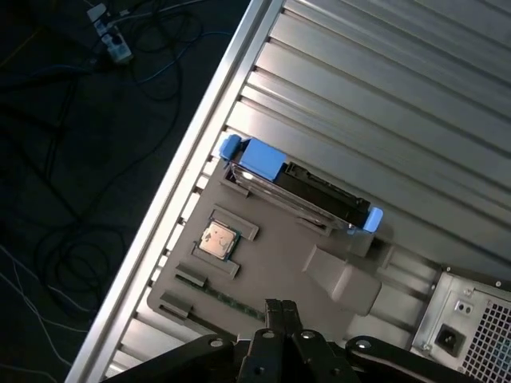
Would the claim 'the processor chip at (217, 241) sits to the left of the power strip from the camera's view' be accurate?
No
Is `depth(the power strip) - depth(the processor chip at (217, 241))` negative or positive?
Positive
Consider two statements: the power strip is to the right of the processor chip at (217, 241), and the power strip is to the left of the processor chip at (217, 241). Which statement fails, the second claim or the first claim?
The first claim
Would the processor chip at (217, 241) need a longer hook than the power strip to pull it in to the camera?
No
